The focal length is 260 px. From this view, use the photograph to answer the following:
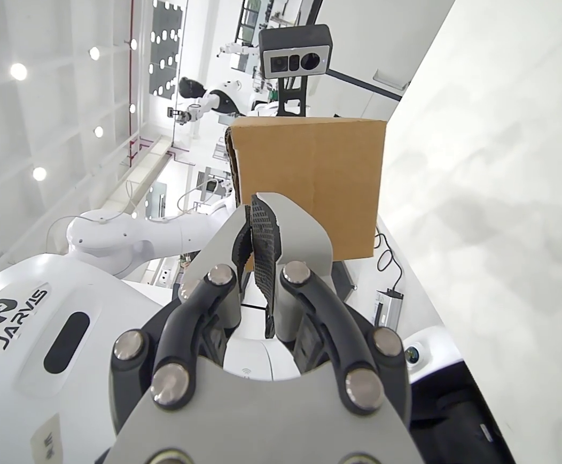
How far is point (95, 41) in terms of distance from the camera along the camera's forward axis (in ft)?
13.666

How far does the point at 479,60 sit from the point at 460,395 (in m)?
0.849

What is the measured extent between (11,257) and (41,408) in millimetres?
5143

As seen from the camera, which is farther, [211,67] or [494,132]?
[211,67]

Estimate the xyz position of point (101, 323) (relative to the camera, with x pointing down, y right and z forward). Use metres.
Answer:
(0.114, -0.224, 0.316)

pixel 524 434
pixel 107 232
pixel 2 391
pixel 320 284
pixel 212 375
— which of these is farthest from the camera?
pixel 107 232

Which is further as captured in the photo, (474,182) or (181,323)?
(474,182)

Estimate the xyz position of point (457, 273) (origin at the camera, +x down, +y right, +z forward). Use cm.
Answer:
(6.2, 25.1, 37.1)

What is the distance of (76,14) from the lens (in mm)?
3609

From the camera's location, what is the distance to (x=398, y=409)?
0.211 feet

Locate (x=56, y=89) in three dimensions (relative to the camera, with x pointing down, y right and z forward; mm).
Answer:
(-2261, -3604, 3696)

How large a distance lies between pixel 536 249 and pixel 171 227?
1.935 ft

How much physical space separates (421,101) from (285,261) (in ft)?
1.926

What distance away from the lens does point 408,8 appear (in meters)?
0.691

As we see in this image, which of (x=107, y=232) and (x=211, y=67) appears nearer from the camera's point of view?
(x=107, y=232)

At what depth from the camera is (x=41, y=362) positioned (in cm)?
25.2

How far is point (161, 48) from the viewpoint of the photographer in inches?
214.21

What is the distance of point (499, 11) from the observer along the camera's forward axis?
0.359 m

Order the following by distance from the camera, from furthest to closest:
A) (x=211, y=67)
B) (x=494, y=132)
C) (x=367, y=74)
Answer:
(x=211, y=67), (x=367, y=74), (x=494, y=132)

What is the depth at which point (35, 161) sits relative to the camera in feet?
12.104

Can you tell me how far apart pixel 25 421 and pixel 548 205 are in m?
0.575

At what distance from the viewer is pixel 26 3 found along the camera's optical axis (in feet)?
9.184

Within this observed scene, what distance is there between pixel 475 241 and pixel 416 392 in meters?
0.683
